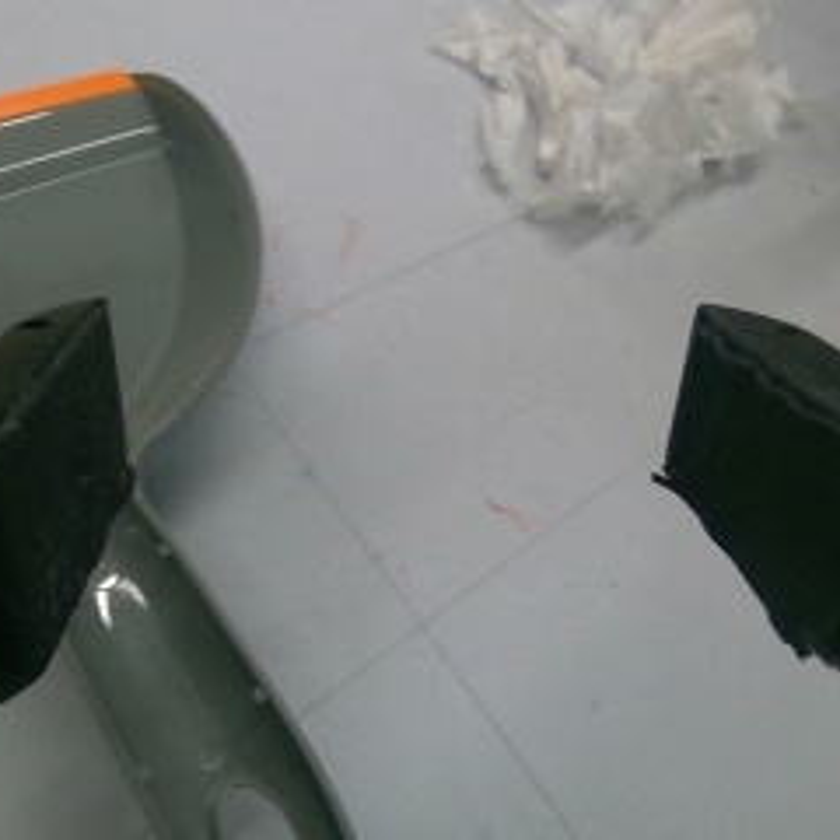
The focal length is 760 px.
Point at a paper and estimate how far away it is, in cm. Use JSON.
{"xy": [638, 96], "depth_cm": 25.2}
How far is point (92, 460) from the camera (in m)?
0.10
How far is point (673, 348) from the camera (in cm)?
25.1
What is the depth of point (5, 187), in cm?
22.7
